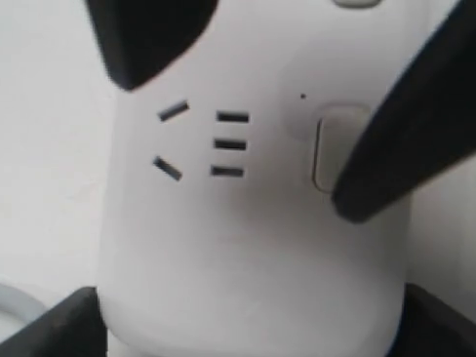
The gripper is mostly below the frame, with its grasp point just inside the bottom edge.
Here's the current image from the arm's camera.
How far are the tips of the gripper jaws from the end switch at pixel x=327, y=145 in millimetres? -> 52
